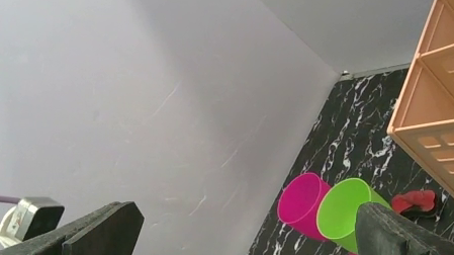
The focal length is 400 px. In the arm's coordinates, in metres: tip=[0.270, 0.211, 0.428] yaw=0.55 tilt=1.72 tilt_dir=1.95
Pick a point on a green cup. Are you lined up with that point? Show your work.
Green cup: pixel (340, 203)
Going straight down, the gripper lands: below the image
Error right in the image ≈ -0.104 m
Error up in the image ≈ 0.270 m
Image right, in the arm's axes = (cos(yaw), sin(yaw)) = (cos(0.55), sin(0.55)) = (0.853, 0.523)
Image up, in the arm's axes = (-sin(yaw), cos(yaw)) = (-0.523, 0.853)
Move = error right · image right + error up · image up = -0.104 · (0.853, 0.523) + 0.270 · (-0.523, 0.853) = (-0.230, 0.176) m
Goal = tip + move = (0.270, 0.211) + (-0.230, 0.176) = (0.040, 0.387) m
Distance to move = √((-0.230)² + 0.176²) = 0.290 m
Lined up (within 0.02 m)? 0.290 ≥ 0.02, so no
